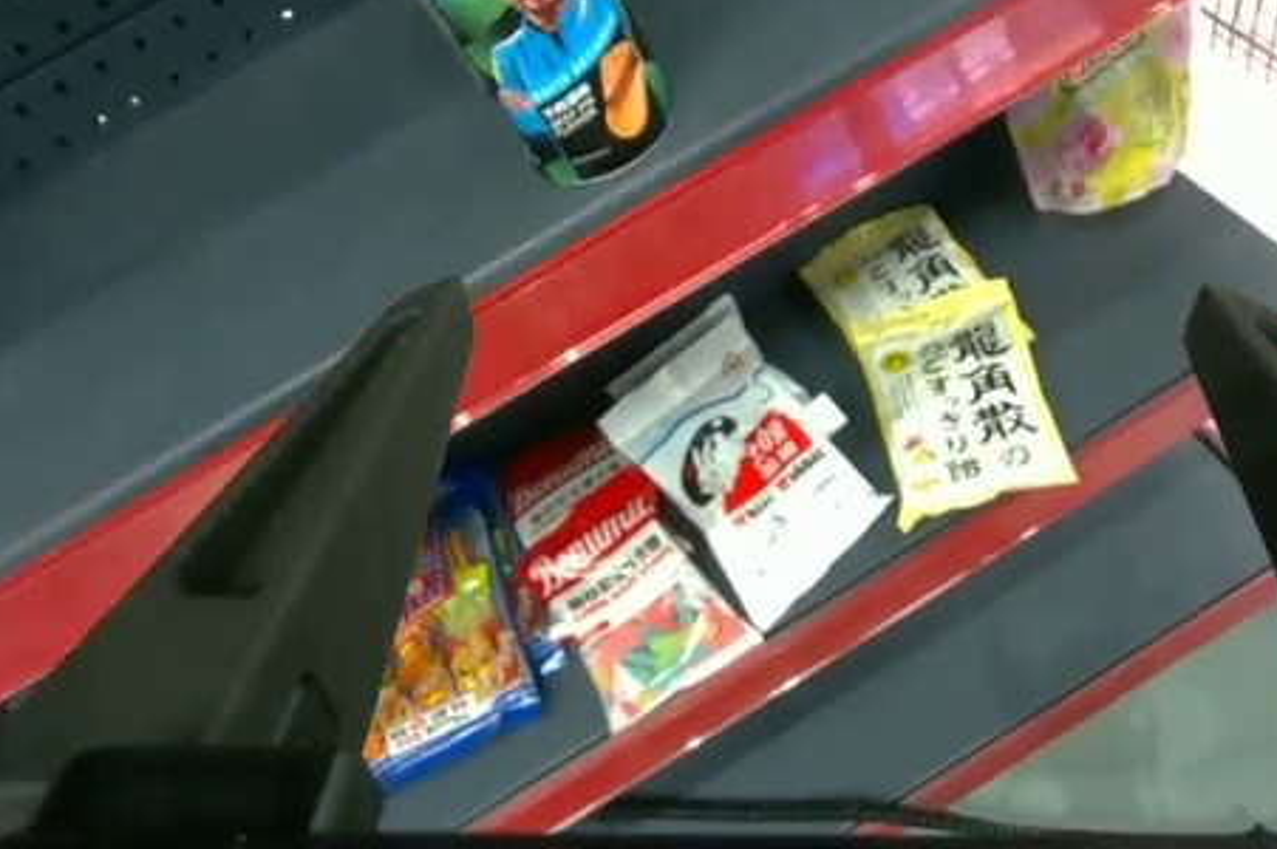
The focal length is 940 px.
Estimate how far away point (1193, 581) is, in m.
1.005
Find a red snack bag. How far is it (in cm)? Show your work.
Pixel: (658, 632)
Edge pixels: (567, 513), (688, 687)
Apparent span = sqrt((688 - 567)^2 + (687 - 513)^2) = 212 px
Actual span: about 16.5 cm
Distance from the camera = focal length * actual span / apparent span = 940 * 16.5 / 212 = 73.2 cm
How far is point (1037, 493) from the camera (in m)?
0.700
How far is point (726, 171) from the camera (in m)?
0.369
